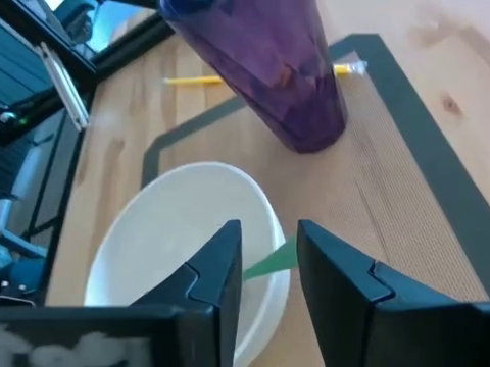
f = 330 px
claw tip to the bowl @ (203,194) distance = 15 cm
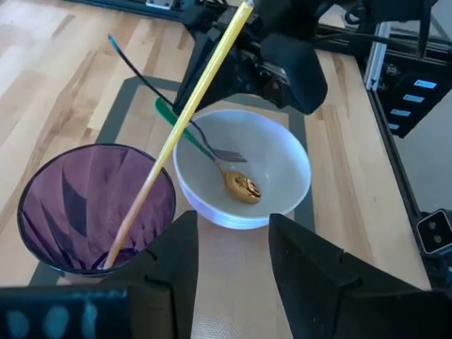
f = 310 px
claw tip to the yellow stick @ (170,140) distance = 10 cm
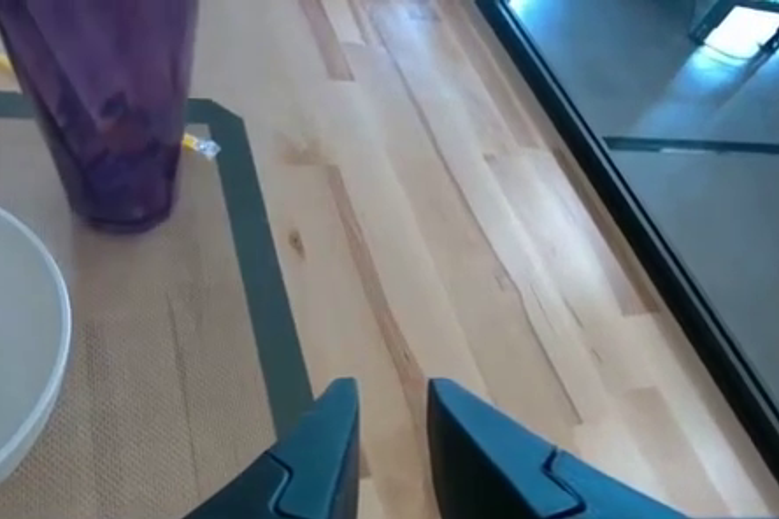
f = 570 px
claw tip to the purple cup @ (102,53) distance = 20 cm
